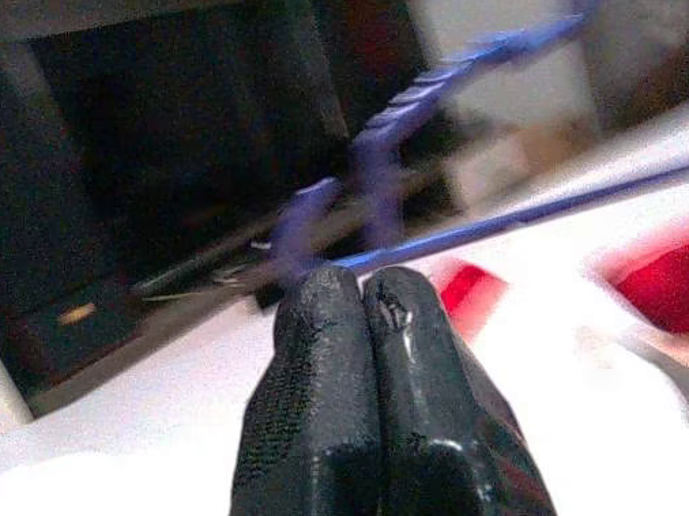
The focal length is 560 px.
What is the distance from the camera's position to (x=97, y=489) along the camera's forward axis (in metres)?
0.371

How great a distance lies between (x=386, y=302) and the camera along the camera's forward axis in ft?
0.265

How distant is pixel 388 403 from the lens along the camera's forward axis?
0.066 m

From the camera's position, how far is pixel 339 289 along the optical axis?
84 millimetres

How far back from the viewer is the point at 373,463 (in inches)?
2.38

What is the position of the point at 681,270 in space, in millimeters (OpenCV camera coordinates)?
(171, 6, 289)

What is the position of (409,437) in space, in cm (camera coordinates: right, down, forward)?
(0.7, 2.0, 6.1)

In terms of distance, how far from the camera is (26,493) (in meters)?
0.387

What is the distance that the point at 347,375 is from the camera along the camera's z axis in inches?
2.62

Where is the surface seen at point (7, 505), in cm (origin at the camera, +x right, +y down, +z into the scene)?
(-24.2, 17.9, 38.3)

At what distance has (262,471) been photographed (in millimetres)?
60

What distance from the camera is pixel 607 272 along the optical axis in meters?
0.289

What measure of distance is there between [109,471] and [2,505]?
0.274 ft

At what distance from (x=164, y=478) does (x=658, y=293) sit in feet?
1.053
